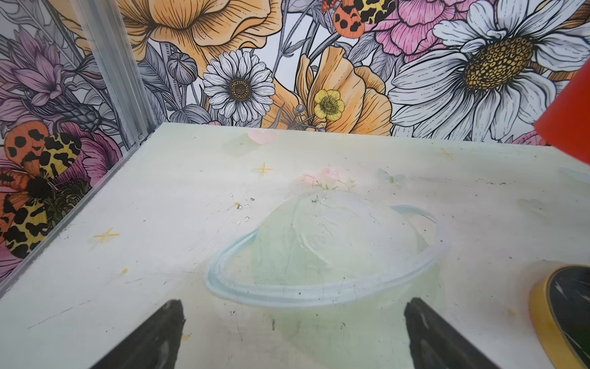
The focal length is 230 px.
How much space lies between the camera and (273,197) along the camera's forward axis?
301 mm

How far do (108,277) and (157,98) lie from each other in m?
0.328

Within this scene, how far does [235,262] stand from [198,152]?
204 millimetres

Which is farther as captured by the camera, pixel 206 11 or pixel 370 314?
pixel 206 11

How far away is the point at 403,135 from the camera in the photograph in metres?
0.472

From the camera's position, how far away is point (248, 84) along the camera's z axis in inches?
16.28

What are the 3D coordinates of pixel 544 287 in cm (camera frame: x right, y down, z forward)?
(22.6, 8.7, 20.8)

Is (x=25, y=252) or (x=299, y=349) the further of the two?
(x=25, y=252)

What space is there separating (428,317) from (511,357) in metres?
0.182

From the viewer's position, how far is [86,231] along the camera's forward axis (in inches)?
9.62

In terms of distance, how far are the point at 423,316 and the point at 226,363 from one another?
0.498ft

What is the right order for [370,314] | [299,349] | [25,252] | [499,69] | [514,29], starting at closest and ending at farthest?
[299,349] → [370,314] → [25,252] → [514,29] → [499,69]

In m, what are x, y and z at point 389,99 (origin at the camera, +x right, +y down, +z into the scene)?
(0.178, -0.150, 0.428)

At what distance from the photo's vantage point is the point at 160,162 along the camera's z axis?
1.119ft

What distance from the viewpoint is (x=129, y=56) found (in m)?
0.380

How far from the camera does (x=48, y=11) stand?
27.7 cm

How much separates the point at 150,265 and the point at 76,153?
23.1cm

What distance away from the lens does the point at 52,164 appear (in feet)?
0.962

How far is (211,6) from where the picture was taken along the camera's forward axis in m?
0.346

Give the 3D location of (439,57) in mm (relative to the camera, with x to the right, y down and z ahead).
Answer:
(246, -200, 386)

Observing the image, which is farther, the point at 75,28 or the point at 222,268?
the point at 75,28

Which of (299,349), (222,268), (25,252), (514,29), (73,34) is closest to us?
(299,349)

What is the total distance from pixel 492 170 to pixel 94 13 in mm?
651
